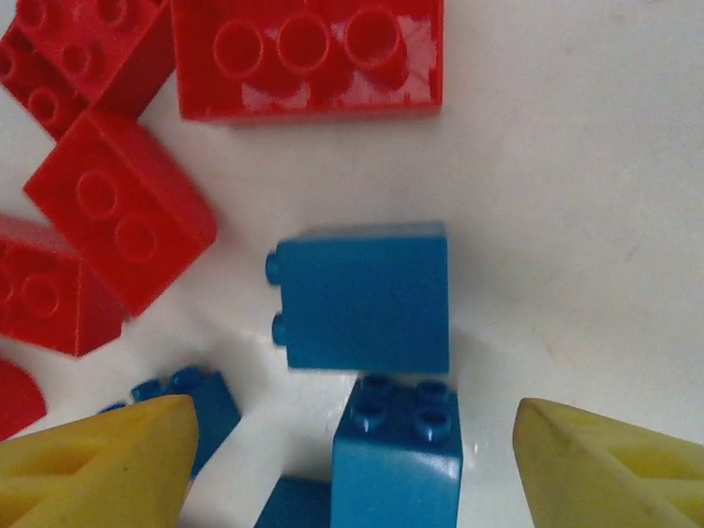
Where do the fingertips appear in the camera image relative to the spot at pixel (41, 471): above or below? In the camera image, the fingertips are above the spot at pixel (41, 471).
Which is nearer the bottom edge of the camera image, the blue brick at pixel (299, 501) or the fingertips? The blue brick at pixel (299, 501) is nearer the bottom of the camera image than the fingertips.
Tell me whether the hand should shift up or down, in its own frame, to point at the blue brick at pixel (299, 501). To aim directly at the blue brick at pixel (299, 501), the end effector must shift, in its own frame, down.
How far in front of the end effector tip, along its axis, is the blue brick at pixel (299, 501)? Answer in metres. 0.02 metres or so.
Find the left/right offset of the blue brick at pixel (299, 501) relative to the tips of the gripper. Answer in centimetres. It comes to 2 centimetres to the left.
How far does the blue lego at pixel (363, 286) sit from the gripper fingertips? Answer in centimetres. About 3 centimetres from the blue lego at pixel (363, 286).
